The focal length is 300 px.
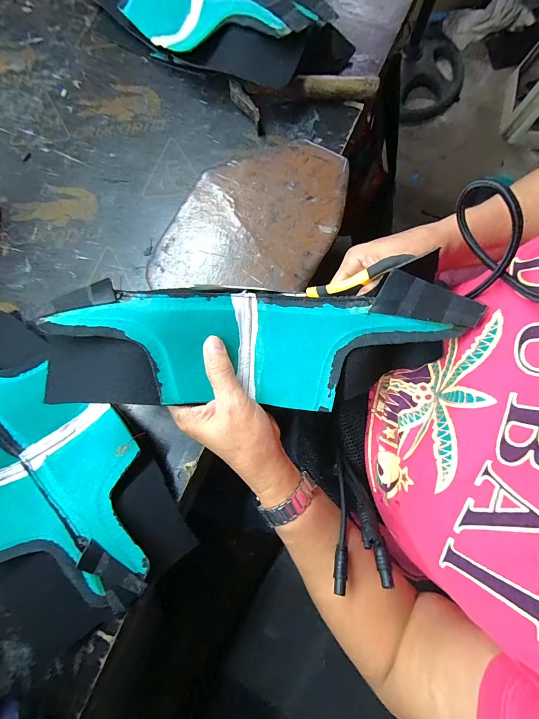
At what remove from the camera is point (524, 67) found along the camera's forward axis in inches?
44.87

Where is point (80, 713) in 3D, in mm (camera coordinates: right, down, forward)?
(-174, 324, 277)

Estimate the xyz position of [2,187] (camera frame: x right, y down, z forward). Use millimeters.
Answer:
(-339, -218, 383)

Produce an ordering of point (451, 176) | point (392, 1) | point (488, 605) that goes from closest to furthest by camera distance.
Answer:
point (488, 605) → point (392, 1) → point (451, 176)

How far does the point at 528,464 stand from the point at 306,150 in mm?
375

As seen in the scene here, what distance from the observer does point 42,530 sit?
28.0 centimetres

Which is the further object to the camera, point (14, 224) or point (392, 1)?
point (392, 1)

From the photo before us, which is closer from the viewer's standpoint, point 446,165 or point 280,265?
point 280,265

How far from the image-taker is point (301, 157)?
1.168ft

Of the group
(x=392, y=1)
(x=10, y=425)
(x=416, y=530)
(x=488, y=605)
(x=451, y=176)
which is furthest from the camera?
(x=451, y=176)

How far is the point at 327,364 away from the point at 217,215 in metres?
0.230

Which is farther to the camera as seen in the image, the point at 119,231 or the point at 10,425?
the point at 119,231

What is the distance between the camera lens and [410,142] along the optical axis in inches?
45.67

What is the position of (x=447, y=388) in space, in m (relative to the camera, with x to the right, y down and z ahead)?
(0.125, 0.020, 0.213)

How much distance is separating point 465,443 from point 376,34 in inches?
21.47

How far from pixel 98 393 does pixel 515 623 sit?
27.6 centimetres

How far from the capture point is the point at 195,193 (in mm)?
355

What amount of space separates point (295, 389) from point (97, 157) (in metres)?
0.402

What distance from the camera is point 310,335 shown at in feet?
0.783

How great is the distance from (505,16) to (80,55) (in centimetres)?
166.3

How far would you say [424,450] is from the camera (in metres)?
0.208

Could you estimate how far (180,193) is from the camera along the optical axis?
1.239 ft

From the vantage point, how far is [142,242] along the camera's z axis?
1.198 feet
